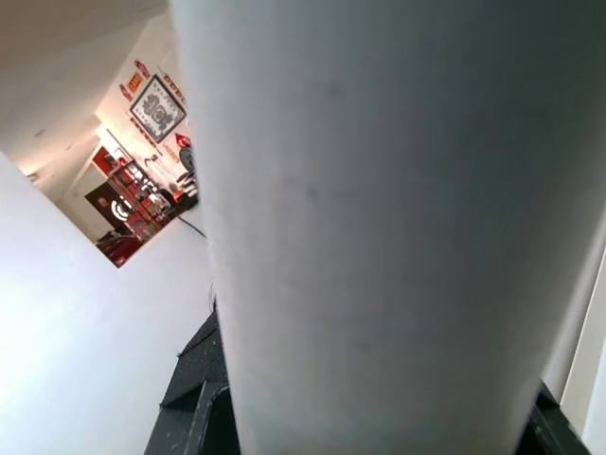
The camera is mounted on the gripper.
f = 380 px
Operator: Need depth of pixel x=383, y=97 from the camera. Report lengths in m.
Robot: 0.041m
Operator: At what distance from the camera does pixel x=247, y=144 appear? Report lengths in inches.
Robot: 1.8in
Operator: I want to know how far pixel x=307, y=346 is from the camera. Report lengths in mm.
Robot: 53mm
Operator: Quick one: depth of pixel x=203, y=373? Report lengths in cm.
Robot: 6.7cm
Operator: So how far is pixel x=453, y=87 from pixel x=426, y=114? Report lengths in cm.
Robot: 0.4cm
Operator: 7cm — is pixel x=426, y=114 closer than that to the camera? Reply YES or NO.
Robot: YES
